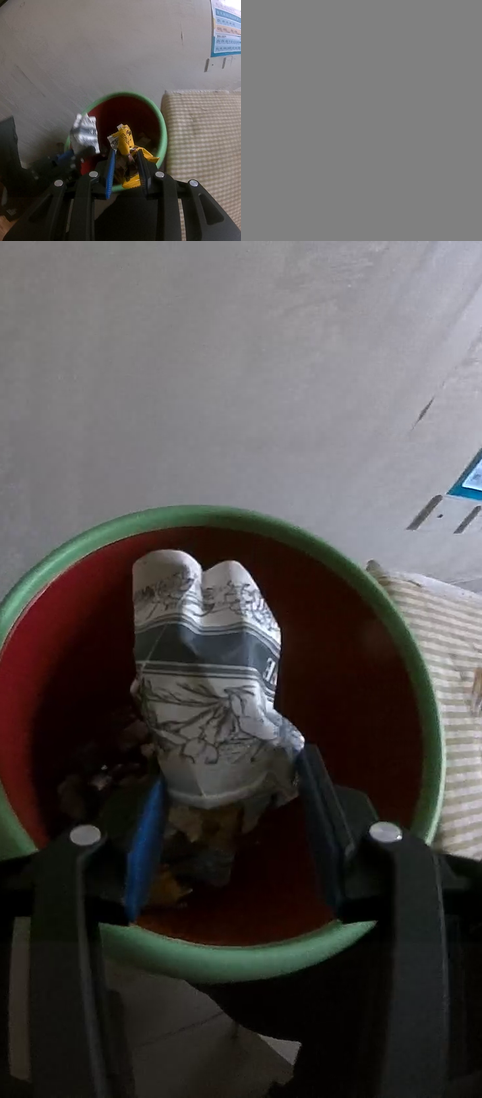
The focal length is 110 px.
<question>As seen in the photo, which lies farther from the camera: the striped woven mat at (208, 129) or the yellow snack wrapper at (126, 141)? Reply in plain English.</question>
<answer>That's the striped woven mat.</answer>
<question>I want to know how far pixel (135, 77) is from the camera. (in mm) Reply in plain English.</question>
<answer>I'd say 437 millimeters.</answer>
<question>Report the depth value at pixel (78, 185). (in mm) Reply in plain English.</question>
<answer>Roughly 63 millimeters.</answer>
<question>Report the depth value at pixel (75, 39). (in mm) Reply in plain English.</question>
<answer>Maybe 266 millimeters.</answer>
